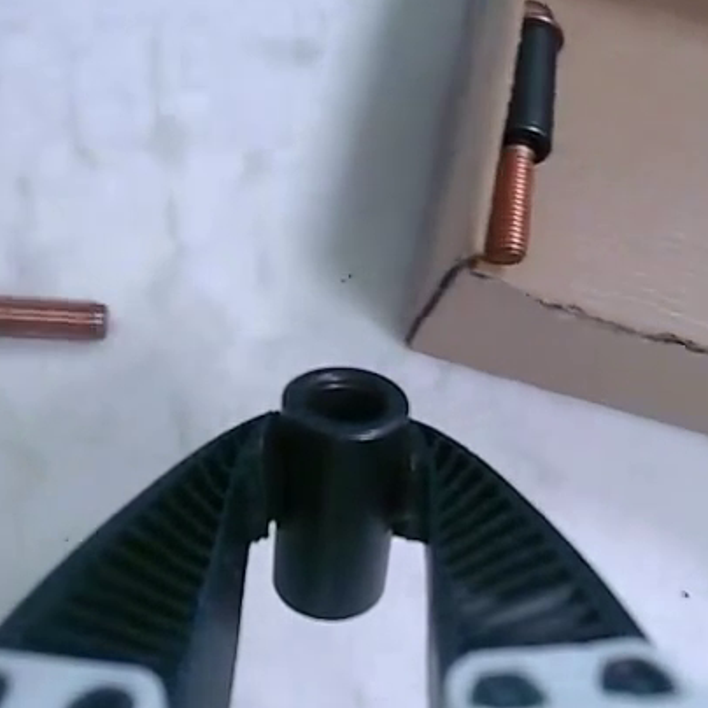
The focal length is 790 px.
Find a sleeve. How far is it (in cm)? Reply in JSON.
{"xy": [340, 495], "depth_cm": 12.0}
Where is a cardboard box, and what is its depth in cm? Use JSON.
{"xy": [630, 375], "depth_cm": 17.3}
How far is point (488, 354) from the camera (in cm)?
18.3
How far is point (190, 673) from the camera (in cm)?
8.0
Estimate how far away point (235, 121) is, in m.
0.21
